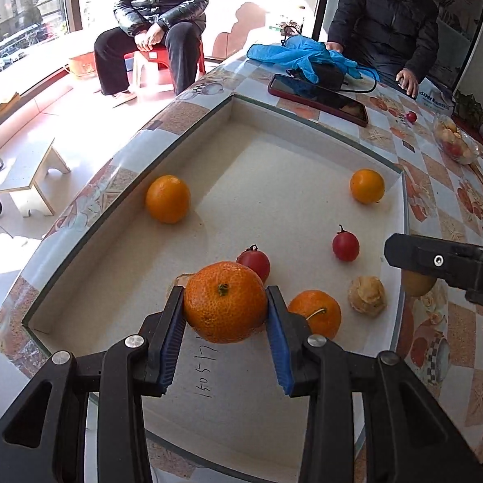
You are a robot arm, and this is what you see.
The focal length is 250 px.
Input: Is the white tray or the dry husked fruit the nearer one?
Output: the dry husked fruit
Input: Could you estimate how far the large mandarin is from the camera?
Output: 9.8cm
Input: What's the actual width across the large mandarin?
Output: 3.6cm
